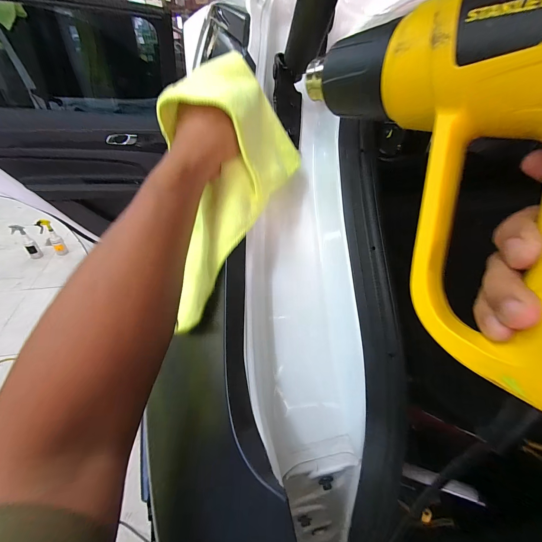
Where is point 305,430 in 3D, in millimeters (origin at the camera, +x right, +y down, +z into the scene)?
(39, 177, 306)

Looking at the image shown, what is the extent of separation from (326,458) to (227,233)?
26.8 centimetres

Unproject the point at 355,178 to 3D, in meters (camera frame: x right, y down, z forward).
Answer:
(0.088, -0.096, 0.286)

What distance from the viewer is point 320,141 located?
353 mm

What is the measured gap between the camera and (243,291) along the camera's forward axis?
27.2 cm

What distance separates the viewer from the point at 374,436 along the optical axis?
0.283m

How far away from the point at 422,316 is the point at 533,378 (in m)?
0.055

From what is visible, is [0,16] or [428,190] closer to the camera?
[428,190]

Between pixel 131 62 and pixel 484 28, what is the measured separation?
7.714ft

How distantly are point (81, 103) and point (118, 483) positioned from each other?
269.2 cm

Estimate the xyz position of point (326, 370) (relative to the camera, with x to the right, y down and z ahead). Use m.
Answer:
(0.064, 0.114, 0.316)

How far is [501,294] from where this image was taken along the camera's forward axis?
0.140 metres

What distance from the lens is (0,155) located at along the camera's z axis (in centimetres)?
127.4

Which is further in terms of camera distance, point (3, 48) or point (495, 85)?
point (3, 48)

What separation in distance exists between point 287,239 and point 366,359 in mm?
158

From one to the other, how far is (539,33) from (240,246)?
0.753ft

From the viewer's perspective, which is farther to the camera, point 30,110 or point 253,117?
point 30,110

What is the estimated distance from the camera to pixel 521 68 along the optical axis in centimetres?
12.7

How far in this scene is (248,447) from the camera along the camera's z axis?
0.737 feet

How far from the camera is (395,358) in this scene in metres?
0.252

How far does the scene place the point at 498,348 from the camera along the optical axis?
142 mm

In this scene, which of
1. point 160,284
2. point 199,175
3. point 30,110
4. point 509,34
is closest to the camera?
point 509,34

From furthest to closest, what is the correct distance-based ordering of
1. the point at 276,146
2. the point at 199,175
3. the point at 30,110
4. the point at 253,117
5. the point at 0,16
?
the point at 0,16 > the point at 30,110 > the point at 276,146 > the point at 253,117 > the point at 199,175
